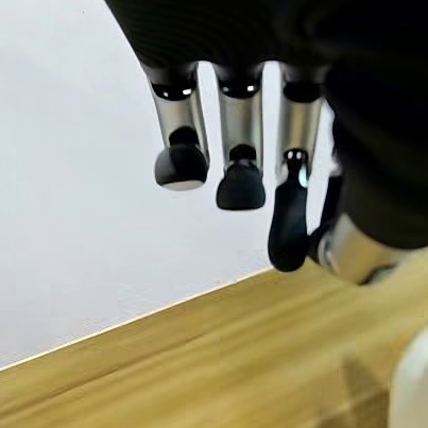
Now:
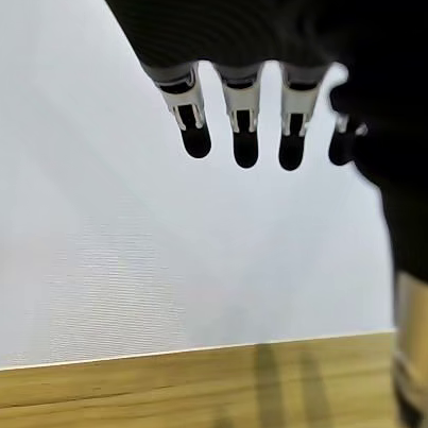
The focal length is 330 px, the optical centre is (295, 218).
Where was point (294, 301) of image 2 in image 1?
hidden
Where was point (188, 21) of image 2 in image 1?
on the gripper
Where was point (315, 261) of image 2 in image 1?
hidden
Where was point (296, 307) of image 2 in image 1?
hidden
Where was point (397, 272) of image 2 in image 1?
on the gripper
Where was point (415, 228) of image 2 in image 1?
on the gripper
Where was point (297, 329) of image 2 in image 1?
hidden
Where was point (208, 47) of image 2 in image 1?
on the gripper
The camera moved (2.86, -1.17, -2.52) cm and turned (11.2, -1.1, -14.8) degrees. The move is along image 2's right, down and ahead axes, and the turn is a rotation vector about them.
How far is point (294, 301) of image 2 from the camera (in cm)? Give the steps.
In image 1: hidden, so can't triangulate
Depth by eye ~ 17.0 cm
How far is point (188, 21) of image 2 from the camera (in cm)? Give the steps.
In image 1: it moves with the camera, so can't triangulate
Depth by eye ~ 5.9 cm
